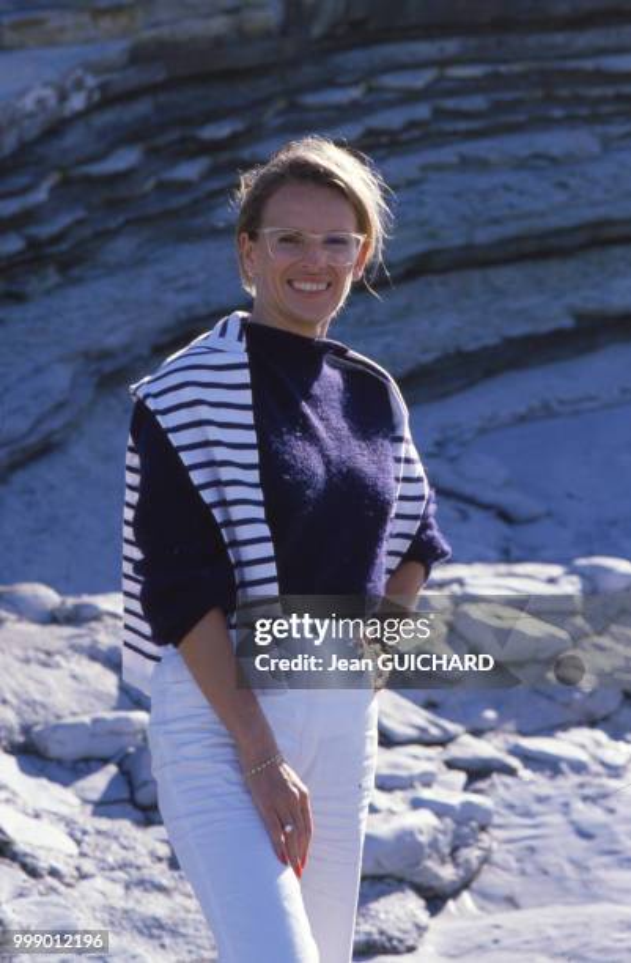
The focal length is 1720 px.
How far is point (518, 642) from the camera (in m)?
4.508
